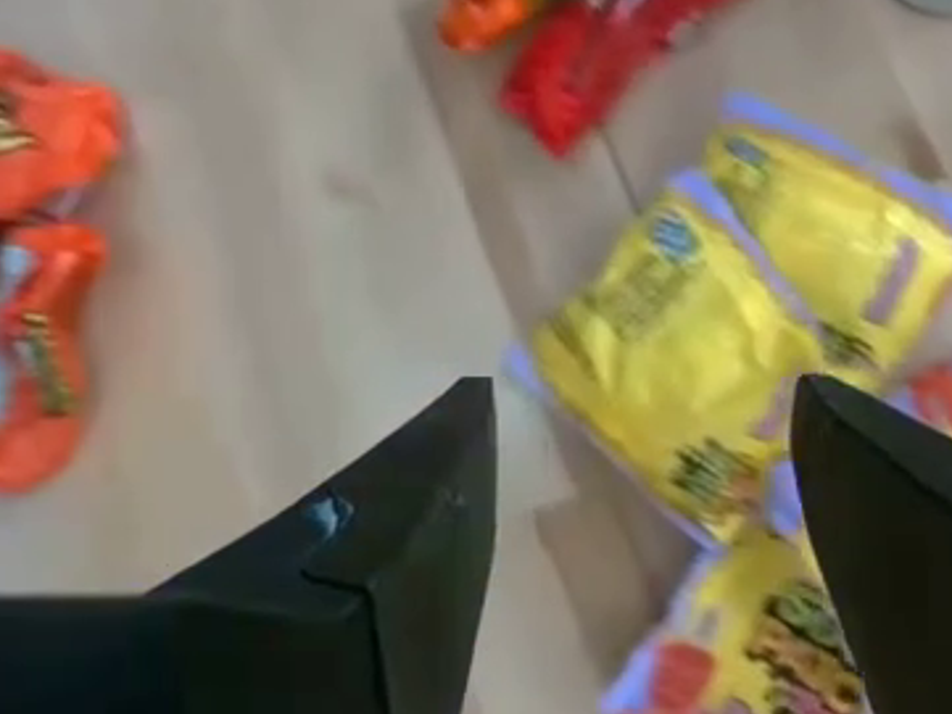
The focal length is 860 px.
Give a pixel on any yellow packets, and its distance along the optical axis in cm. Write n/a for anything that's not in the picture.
(763, 309), 21.9 cm

